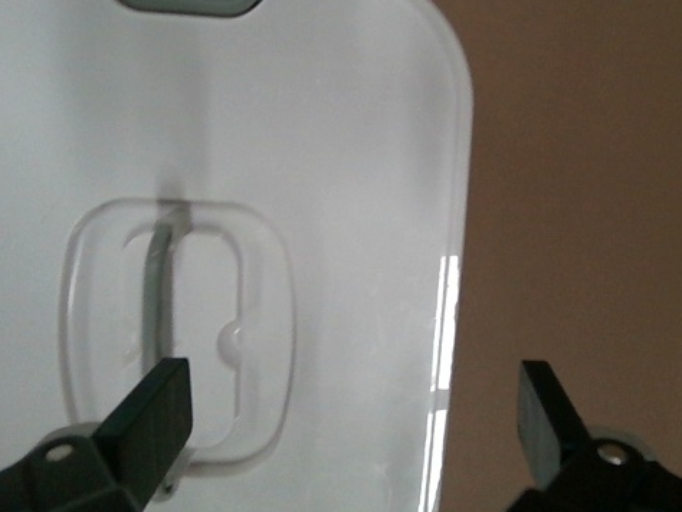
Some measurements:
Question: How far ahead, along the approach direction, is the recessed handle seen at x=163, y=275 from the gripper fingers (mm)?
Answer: For the fingertips to be even with the recessed handle seen at x=163, y=275, the arm must advance 66 millimetres.

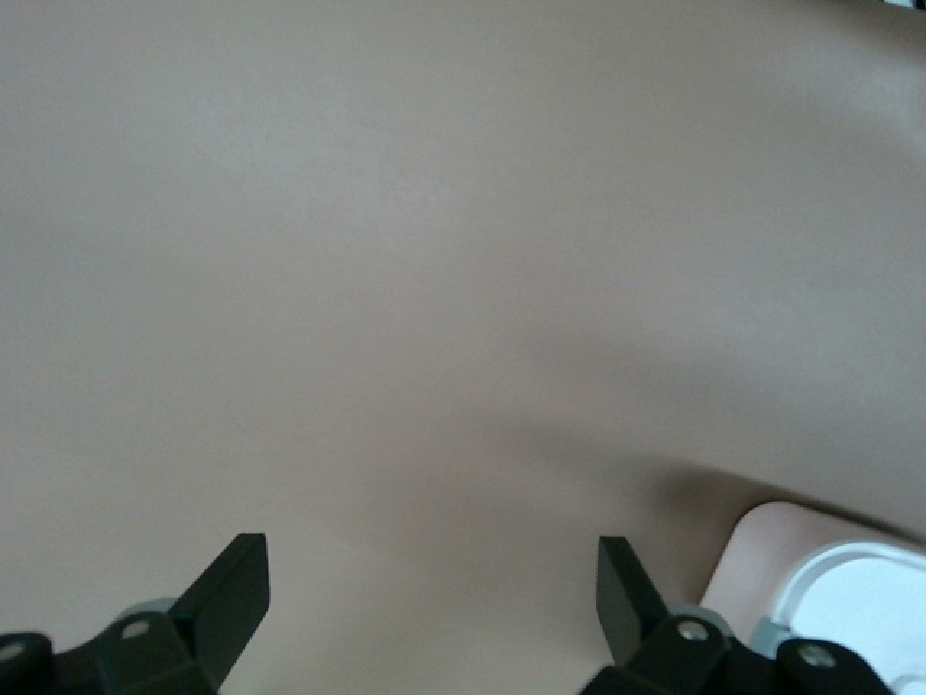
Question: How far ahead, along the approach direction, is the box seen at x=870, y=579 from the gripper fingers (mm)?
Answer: For the fingertips to be even with the box seen at x=870, y=579, the arm must advance 261 millimetres.

